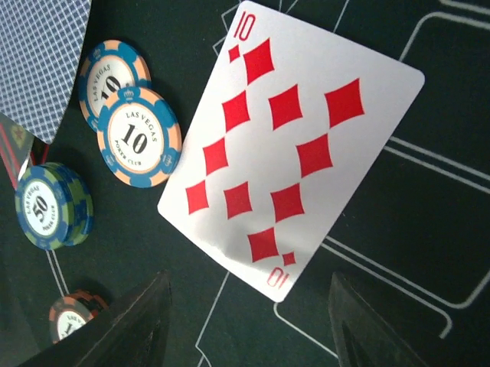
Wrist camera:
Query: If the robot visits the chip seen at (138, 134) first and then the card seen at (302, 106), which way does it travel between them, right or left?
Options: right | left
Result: right
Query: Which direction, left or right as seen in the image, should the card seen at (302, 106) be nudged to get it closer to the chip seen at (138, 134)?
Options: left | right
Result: left
